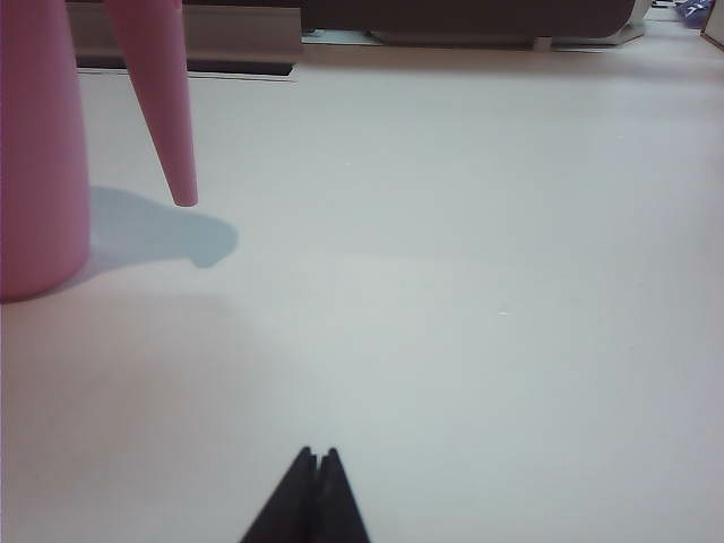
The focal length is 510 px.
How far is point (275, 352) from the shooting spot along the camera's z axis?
0.890 feet

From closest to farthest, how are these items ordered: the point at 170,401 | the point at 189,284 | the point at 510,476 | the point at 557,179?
1. the point at 510,476
2. the point at 170,401
3. the point at 189,284
4. the point at 557,179

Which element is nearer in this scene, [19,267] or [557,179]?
[19,267]

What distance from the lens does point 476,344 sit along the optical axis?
27.7 cm

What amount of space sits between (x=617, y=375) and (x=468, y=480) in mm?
101

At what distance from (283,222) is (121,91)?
340mm

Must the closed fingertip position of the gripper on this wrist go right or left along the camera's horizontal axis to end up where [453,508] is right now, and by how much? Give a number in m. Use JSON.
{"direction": "right", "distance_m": 0.043}

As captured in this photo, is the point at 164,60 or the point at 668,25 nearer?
the point at 164,60

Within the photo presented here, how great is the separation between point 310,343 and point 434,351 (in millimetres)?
67

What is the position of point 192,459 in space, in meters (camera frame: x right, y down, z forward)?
(-0.076, 0.082, 0.223)

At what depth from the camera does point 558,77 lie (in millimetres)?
625

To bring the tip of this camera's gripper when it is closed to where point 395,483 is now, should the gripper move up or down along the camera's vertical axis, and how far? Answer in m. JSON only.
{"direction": "down", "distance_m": 0.052}

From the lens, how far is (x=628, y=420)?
0.240 meters

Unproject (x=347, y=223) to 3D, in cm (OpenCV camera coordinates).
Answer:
(-1.5, -3.3, 37.0)

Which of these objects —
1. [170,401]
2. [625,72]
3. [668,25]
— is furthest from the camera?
[668,25]

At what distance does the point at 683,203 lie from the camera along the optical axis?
1.296 feet

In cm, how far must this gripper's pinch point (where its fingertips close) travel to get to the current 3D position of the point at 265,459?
13.9

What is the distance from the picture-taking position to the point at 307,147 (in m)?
0.469

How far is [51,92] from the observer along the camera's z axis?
0.790ft

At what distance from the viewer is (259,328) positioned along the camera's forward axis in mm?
286

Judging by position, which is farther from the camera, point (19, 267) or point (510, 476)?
point (19, 267)

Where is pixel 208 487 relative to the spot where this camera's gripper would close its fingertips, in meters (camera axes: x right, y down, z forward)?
(-0.057, 0.052, 0.118)

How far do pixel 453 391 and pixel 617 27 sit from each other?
64.9 cm

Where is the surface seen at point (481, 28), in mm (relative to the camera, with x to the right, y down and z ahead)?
(152, -325, 697)

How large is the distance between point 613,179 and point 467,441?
0.291 metres

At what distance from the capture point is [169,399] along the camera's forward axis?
248mm

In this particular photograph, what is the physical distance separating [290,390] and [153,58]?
168 mm
